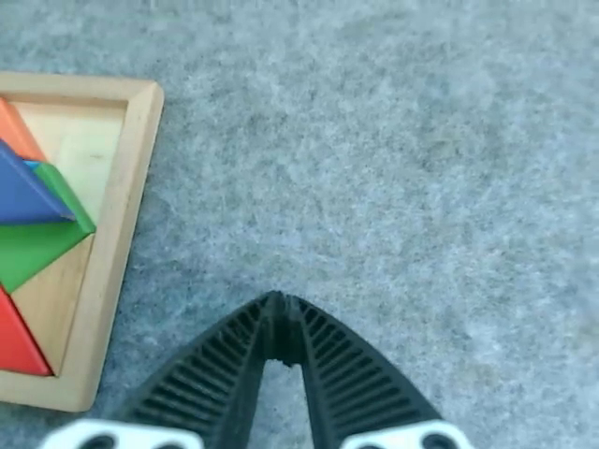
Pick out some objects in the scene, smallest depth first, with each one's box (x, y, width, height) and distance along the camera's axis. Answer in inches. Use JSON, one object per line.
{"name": "red triangle block", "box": [0, 286, 52, 90], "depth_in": 5.5}
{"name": "blue triangle block", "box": [0, 140, 75, 85], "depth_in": 5.5}
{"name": "green block", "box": [0, 163, 95, 131], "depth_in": 5.8}
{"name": "orange block", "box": [0, 98, 46, 64], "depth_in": 6.3}
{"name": "wooden tray", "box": [0, 72, 164, 340], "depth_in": 6.6}

